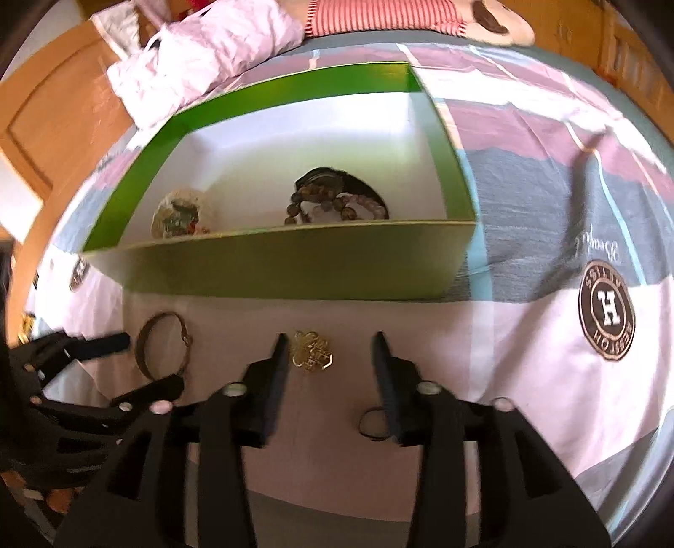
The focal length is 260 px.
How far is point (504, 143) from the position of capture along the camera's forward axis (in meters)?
0.198

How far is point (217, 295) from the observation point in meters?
0.172

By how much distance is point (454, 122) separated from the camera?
0.226 metres

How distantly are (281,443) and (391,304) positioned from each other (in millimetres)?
104

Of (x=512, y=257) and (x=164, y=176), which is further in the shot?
(x=164, y=176)

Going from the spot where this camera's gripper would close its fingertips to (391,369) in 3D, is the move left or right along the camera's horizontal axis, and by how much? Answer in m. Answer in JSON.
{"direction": "right", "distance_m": 0.021}

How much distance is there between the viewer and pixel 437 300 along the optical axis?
14.4 cm

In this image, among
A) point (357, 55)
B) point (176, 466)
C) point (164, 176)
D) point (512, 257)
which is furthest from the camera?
point (357, 55)

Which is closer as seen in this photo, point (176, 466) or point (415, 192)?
point (176, 466)

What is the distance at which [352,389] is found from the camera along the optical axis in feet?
0.430

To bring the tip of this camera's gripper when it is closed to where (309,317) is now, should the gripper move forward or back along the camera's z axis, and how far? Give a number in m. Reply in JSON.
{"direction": "forward", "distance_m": 0.026}

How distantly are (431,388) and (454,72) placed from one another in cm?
47.6

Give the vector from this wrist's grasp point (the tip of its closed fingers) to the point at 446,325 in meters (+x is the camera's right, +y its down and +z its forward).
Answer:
(0.064, -0.007, 0.007)

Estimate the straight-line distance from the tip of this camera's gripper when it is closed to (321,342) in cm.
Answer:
1.8

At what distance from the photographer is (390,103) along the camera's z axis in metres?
0.216

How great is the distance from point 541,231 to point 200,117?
0.359 meters

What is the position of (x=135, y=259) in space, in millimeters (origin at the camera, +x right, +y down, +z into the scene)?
(-127, -10, 131)

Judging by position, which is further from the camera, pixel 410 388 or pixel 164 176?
pixel 164 176

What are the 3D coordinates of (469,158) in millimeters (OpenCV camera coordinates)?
(123, -105, 194)

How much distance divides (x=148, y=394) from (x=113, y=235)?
0.159 metres

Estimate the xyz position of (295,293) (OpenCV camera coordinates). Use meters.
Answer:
(-0.022, 0.011, 0.154)

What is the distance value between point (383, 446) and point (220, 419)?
9.2 centimetres

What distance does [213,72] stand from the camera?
424 millimetres

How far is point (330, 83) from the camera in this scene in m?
0.203

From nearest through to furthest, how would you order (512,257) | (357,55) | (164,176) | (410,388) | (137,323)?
(410,388), (512,257), (137,323), (164,176), (357,55)

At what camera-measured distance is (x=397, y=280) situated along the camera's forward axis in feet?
0.420

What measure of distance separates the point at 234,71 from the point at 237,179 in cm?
49.0
